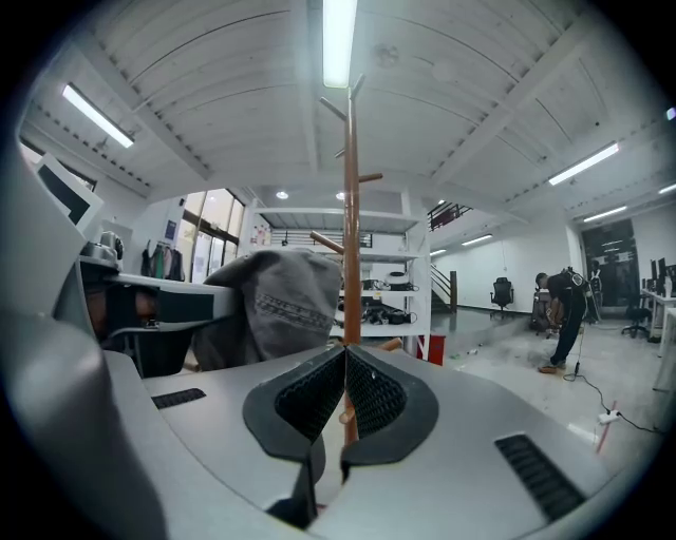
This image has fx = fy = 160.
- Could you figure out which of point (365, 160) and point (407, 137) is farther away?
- point (365, 160)
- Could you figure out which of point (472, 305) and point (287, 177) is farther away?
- point (472, 305)
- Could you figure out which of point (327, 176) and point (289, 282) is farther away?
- point (327, 176)
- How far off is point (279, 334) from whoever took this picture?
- 11 centimetres
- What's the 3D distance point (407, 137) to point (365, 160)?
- 69 centimetres
